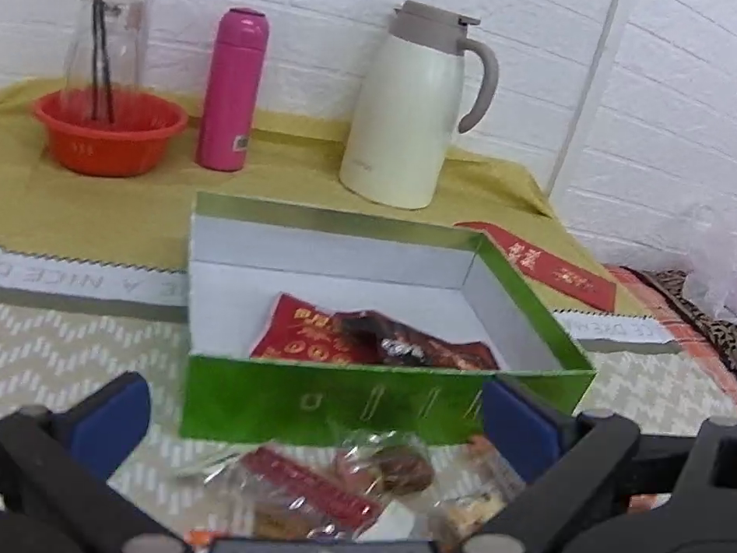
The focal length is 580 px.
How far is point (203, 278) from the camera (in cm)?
48.3
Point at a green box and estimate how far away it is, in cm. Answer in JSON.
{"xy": [370, 406], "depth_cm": 33.6}
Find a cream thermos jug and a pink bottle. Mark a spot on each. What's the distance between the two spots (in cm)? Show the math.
Cream thermos jug: pixel (413, 103), depth ≈ 68.9 cm
Pink bottle: pixel (234, 89), depth ≈ 66.8 cm
Gap in the image plane ≈ 21.6 cm
Depth gap = 68.9 − 66.8 = 2.1 cm
Straight-line distance = √(gap in the image plane² + depth gap²) = √(21.6² + 2.1²) = 21.7 cm
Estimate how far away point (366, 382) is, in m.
0.326
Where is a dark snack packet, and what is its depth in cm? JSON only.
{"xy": [415, 349], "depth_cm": 40.9}
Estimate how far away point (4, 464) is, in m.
0.079
